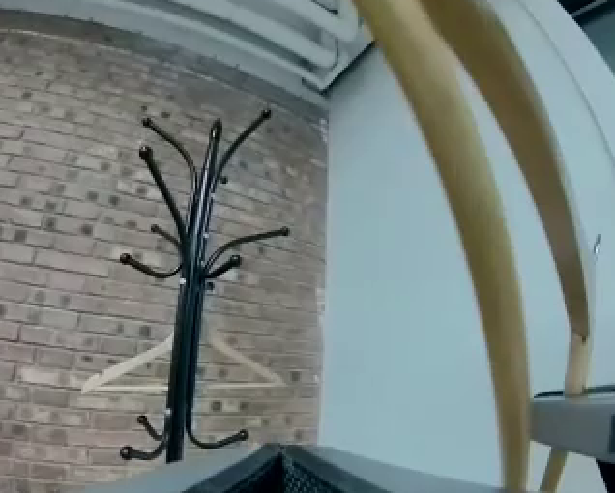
Which is nearer to us in this shot, pixel <476, 432> or pixel <186, 192>? Tell me briefly.

Pixel <476, 432> and pixel <186, 192> differ in depth, and the closer of them is pixel <476, 432>.

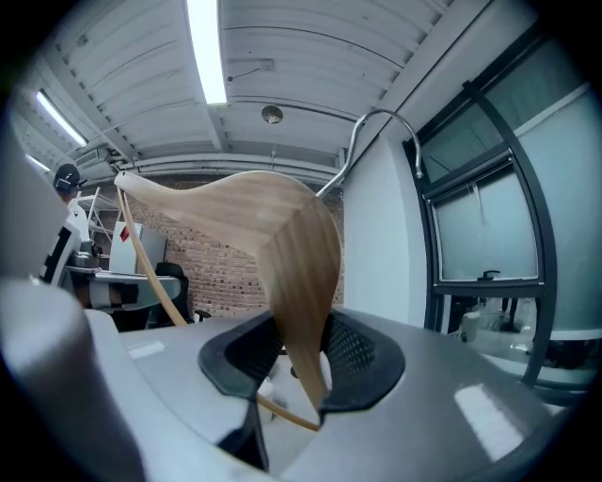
Which is nearer to us in this shot, pixel <213, 202> or pixel <394, 152>? Tell me briefly.

Pixel <213, 202> and pixel <394, 152> differ in depth, and the closer of them is pixel <213, 202>.

